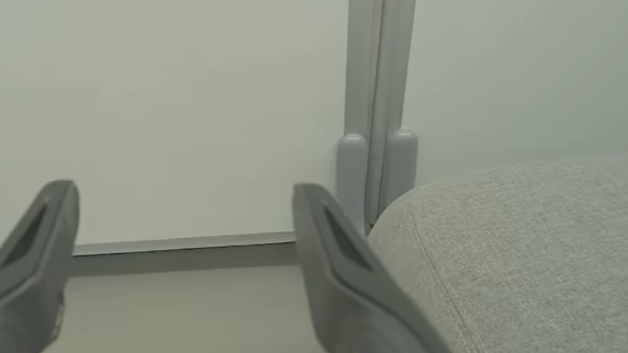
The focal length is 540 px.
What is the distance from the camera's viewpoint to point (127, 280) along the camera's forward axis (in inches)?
32.22

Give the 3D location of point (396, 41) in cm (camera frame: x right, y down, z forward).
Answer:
(10.0, -16.8, 71.2)

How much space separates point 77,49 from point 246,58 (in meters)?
0.22

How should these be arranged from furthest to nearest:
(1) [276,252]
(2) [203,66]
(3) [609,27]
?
1. (1) [276,252]
2. (3) [609,27]
3. (2) [203,66]

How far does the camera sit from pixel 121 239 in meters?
0.78

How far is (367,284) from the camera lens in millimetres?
86

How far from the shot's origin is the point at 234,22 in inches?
25.87

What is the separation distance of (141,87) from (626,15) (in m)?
0.60

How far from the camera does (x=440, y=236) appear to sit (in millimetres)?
412

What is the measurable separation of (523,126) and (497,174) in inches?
14.36

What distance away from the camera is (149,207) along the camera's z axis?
0.76m

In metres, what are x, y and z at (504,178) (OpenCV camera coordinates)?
(0.139, 0.001, 0.458)

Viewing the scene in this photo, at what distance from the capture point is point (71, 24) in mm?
614

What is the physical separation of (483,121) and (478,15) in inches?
5.66

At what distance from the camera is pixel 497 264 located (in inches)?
14.66

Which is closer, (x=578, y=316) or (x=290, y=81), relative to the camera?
(x=578, y=316)

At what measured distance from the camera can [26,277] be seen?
0.246 ft

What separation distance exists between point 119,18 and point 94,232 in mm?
330

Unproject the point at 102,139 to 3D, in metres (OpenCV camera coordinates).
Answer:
(-0.284, -0.048, 0.695)

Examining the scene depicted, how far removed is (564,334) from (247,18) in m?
0.48

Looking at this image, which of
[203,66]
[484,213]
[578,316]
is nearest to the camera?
[578,316]

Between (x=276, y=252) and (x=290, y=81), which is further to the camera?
(x=276, y=252)

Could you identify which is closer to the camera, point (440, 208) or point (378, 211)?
point (440, 208)
